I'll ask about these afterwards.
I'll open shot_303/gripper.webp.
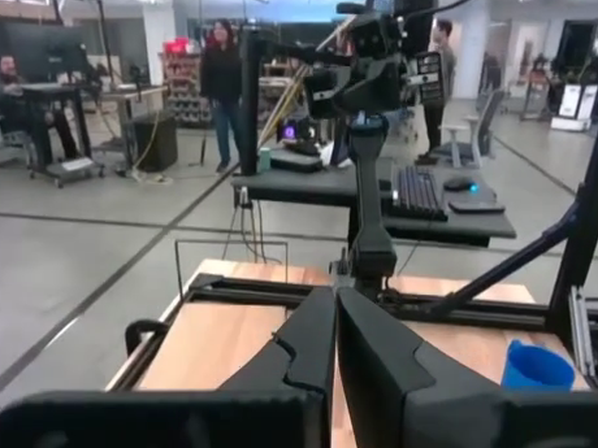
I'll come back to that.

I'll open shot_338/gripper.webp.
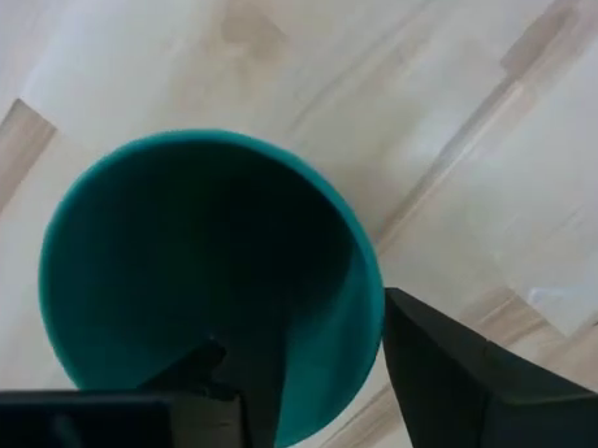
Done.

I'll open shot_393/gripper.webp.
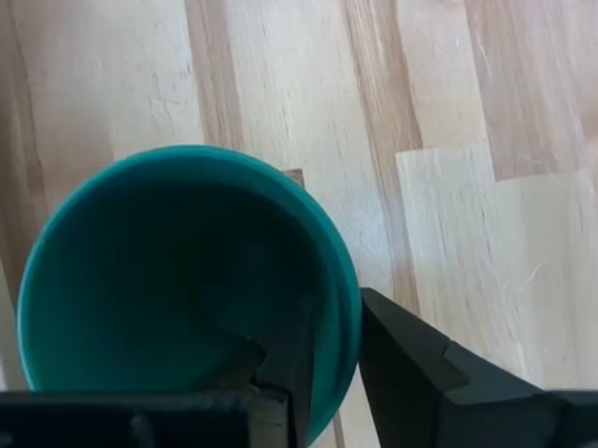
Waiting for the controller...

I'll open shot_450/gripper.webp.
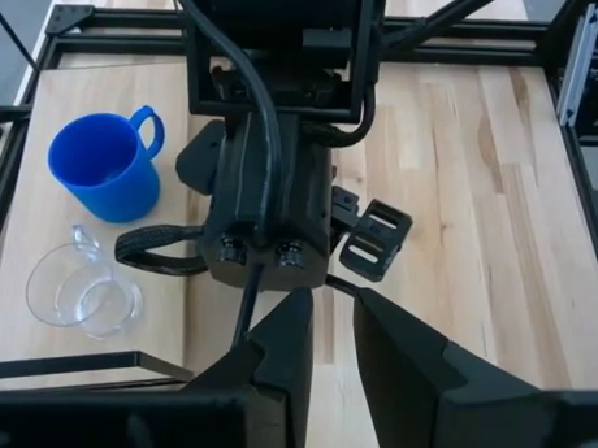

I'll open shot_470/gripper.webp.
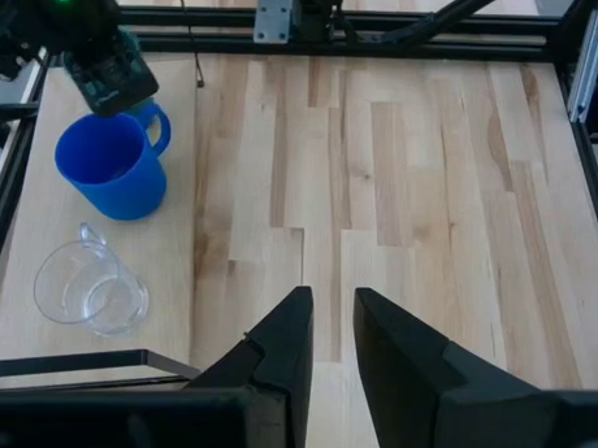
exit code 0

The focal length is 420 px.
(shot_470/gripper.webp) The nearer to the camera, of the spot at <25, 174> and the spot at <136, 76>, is the spot at <136, 76>.
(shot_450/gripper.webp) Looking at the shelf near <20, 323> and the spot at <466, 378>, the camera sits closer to the spot at <466, 378>.
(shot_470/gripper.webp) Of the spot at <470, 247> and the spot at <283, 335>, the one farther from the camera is the spot at <470, 247>.
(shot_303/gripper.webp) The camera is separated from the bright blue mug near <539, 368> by 2 feet.
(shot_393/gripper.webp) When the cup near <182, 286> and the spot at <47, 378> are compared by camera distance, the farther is the cup near <182, 286>.
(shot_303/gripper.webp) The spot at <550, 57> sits 14 feet from the camera.
